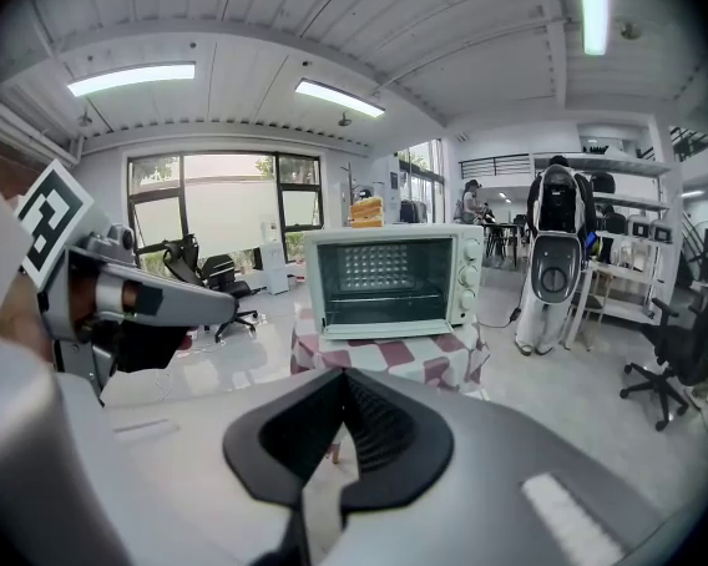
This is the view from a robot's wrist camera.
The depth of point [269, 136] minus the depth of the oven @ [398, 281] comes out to 1.75 m.
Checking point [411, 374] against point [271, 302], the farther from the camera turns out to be point [271, 302].
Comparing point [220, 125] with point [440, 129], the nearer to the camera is point [220, 125].
